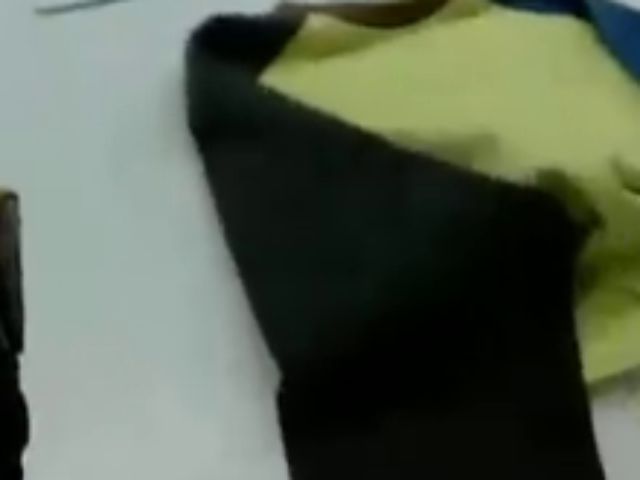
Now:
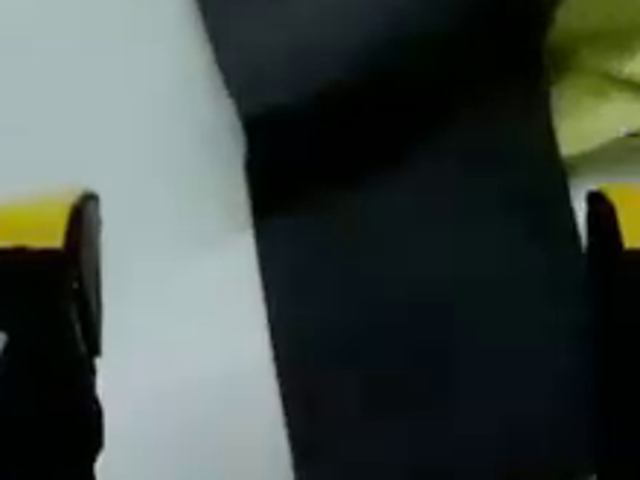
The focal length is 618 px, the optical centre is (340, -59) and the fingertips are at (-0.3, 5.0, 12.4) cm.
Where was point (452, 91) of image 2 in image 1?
[482, 324]
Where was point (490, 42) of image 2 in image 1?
[522, 270]
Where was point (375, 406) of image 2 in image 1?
out of view
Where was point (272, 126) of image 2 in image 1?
[303, 361]
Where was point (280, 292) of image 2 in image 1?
out of view
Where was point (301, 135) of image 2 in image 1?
[334, 376]
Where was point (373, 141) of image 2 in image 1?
[404, 374]
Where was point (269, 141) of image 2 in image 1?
[300, 374]
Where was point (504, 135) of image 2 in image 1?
[527, 360]
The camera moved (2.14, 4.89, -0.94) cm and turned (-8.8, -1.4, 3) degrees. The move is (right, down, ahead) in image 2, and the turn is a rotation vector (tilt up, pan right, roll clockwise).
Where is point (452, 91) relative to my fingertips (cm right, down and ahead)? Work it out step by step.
Match in image 1: (482, 324)
Lens distortion: too large to triangulate
Depth by eye ≈ 20.2 cm
Right of the camera ≈ 3.8 cm
Down from the camera ≈ 5.1 cm
Offset = (right, down, depth) - fingertips = (3.8, 5.1, 20.2) - (-0.3, 5.0, 12.4) = (4.1, 0.1, 7.8) cm
Between the fingers? no
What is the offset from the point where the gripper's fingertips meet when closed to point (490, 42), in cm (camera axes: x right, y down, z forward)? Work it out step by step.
Match in image 1: (522, 270)
Lens distortion: too large to triangulate
Depth by eye ≈ 20.7 cm
Right of the camera ≈ 5.2 cm
Down from the camera ≈ 3.5 cm
Offset = (right, down, depth) - fingertips = (5.2, 3.5, 20.7) - (-0.3, 5.0, 12.4) = (5.5, -1.5, 8.3) cm
Between the fingers? no
